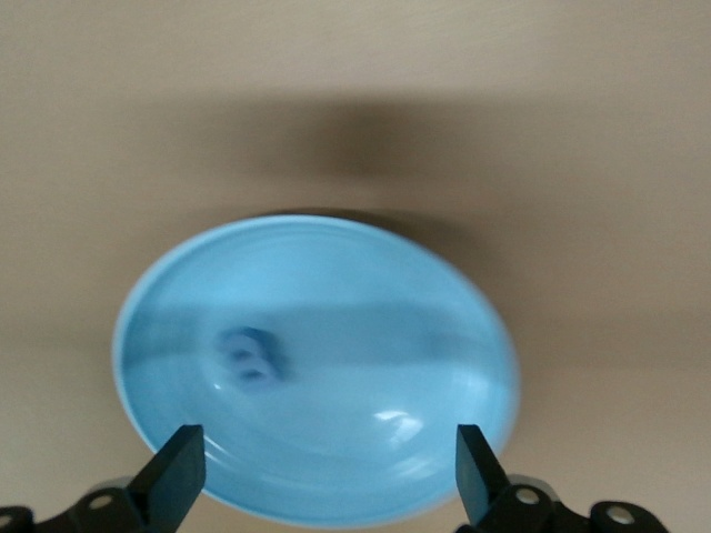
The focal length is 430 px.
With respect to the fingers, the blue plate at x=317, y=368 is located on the left.
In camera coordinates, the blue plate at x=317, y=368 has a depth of 0.232 meters.
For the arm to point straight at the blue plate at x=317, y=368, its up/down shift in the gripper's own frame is 0.004 meters up.
